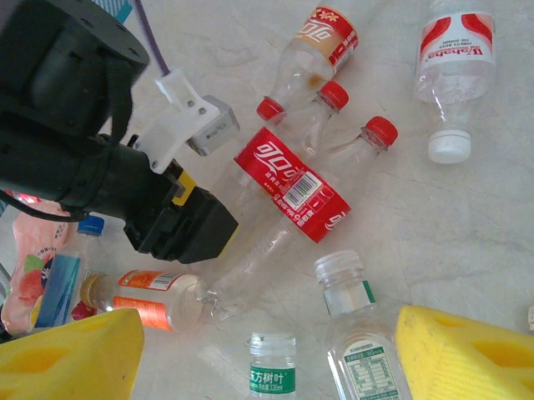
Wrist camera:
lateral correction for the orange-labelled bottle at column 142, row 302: left
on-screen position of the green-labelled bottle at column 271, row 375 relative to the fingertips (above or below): below
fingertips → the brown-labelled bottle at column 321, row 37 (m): 0.319
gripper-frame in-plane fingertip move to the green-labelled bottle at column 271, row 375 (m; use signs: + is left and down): -0.005, 0.177
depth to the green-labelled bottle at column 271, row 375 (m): 0.270
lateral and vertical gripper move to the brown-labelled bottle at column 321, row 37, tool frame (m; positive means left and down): -0.057, -0.075
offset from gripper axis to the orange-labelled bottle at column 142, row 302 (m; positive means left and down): 0.122, 0.160
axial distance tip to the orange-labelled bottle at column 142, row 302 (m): 0.178
